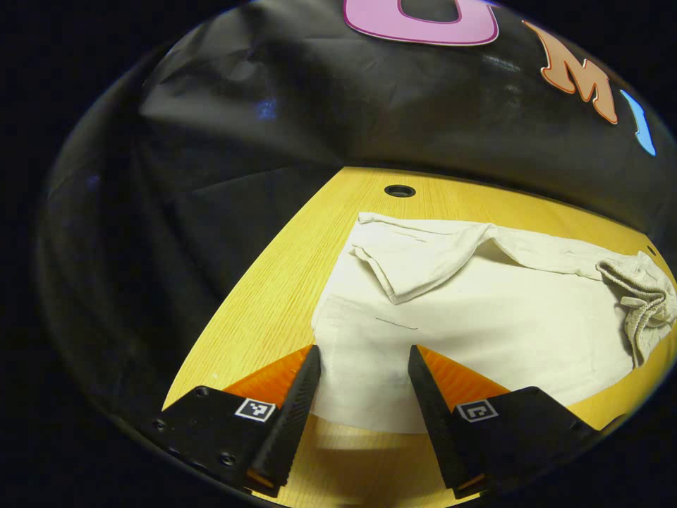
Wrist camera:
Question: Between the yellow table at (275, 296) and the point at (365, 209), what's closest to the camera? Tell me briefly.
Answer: Looks like the yellow table at (275, 296).

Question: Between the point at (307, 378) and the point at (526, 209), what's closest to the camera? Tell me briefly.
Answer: Looks like the point at (307, 378).

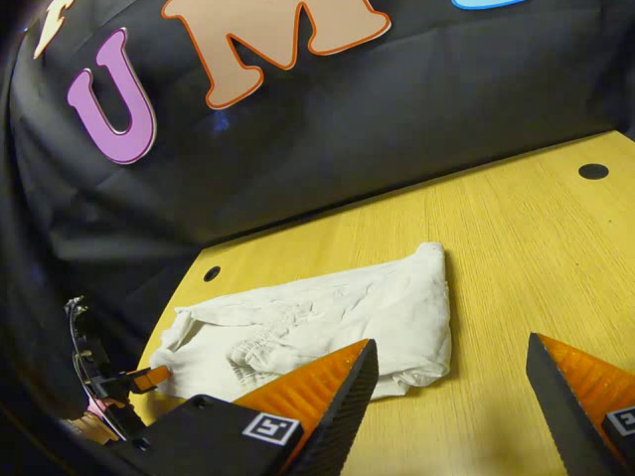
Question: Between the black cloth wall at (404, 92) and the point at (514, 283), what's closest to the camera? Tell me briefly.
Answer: Looks like the point at (514, 283).

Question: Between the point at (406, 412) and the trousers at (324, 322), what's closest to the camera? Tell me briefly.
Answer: Looks like the point at (406, 412).

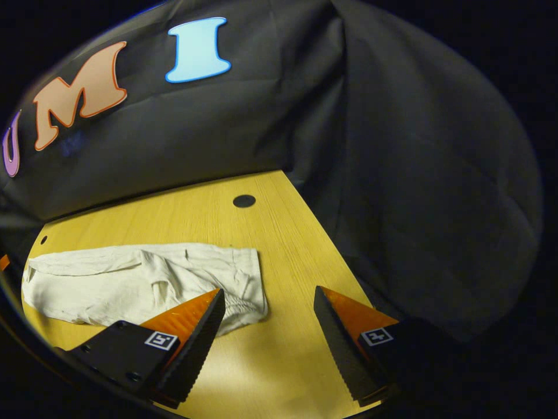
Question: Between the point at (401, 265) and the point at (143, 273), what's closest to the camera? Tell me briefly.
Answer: Looks like the point at (143, 273).

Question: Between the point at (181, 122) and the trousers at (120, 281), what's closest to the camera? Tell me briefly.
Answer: Looks like the trousers at (120, 281).

